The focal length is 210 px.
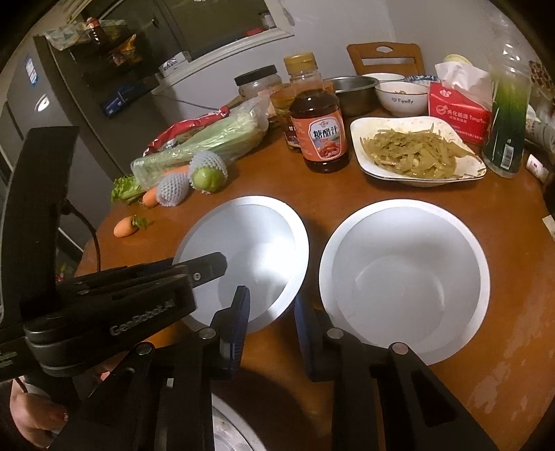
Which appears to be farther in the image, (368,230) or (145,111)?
(145,111)

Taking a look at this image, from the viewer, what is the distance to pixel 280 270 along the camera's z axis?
0.164 metres

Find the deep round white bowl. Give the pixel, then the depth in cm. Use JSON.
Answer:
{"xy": [406, 287], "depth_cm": 13.8}

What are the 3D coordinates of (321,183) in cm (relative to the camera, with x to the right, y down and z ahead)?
(5.9, -6.7, 25.4)

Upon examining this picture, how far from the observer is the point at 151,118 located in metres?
0.984

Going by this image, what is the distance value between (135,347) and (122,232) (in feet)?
1.179

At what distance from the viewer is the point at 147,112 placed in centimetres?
95.1

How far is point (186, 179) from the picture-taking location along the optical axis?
33.5 cm

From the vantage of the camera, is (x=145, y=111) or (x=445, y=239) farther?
(x=145, y=111)

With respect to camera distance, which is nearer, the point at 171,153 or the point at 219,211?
the point at 219,211

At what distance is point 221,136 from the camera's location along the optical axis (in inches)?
12.42

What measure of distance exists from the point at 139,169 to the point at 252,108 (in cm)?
25.9

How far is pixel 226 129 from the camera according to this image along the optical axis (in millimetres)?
314

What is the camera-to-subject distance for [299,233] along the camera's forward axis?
13.4 cm

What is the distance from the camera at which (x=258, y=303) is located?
6.12 inches

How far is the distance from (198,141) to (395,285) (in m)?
0.352

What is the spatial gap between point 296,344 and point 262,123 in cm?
32.7

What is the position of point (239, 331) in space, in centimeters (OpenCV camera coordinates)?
(-1.5, 4.0, 8.4)
